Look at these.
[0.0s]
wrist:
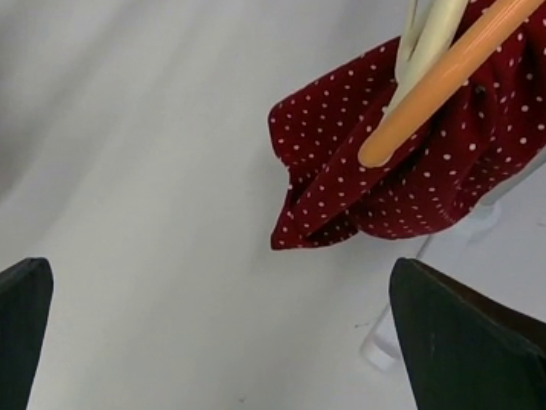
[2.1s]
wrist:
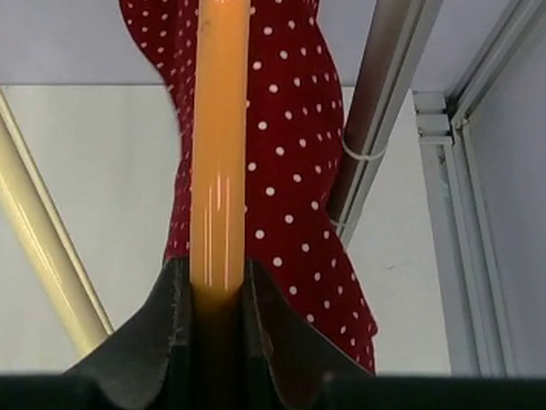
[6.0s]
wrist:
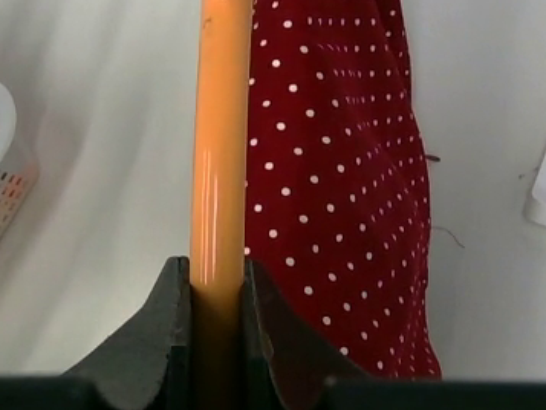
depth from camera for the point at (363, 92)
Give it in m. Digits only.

0.277

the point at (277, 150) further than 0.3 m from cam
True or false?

False

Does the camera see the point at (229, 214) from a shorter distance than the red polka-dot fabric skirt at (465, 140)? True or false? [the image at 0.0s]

False

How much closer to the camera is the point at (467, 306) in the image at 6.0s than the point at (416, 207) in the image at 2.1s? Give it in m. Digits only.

0.251

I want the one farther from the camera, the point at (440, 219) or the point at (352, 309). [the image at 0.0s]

point at (352, 309)

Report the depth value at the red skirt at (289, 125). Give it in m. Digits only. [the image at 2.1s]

0.238

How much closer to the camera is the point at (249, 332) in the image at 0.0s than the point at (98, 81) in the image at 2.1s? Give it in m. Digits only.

0.156

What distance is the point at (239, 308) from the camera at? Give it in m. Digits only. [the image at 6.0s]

0.117

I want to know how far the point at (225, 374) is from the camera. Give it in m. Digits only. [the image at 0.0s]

0.501

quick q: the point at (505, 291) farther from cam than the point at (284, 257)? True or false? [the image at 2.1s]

True

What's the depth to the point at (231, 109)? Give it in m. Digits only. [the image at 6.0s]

0.123

